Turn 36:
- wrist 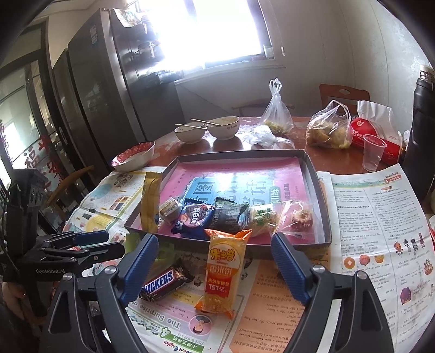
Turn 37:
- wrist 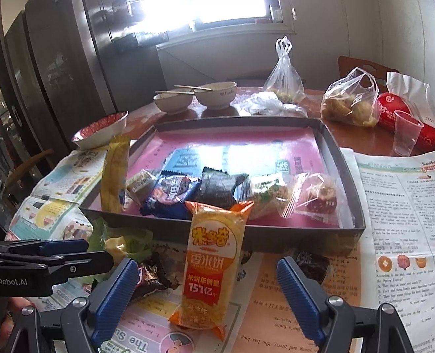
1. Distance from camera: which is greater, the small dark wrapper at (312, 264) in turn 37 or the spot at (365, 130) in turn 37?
The spot at (365, 130) in turn 37
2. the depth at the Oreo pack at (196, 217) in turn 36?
23.8 cm
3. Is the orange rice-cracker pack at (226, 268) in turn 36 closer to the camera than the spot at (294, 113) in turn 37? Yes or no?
Yes
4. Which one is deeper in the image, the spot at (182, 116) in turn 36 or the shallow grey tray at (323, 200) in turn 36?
The spot at (182, 116) in turn 36
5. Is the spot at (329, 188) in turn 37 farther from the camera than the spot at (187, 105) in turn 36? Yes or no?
No
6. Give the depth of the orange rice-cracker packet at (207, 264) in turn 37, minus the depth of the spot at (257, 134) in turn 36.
-27.2 cm
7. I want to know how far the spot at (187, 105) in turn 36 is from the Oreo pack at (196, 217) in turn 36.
136.3 cm
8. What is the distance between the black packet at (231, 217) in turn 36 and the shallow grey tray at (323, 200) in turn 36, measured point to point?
13.3 cm
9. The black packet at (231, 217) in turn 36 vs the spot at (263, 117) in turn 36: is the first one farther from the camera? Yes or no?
No
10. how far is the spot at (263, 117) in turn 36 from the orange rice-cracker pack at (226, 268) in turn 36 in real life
50.0 cm
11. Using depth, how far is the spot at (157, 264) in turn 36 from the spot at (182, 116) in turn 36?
139.9 cm
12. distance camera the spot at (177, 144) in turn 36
60.9 cm
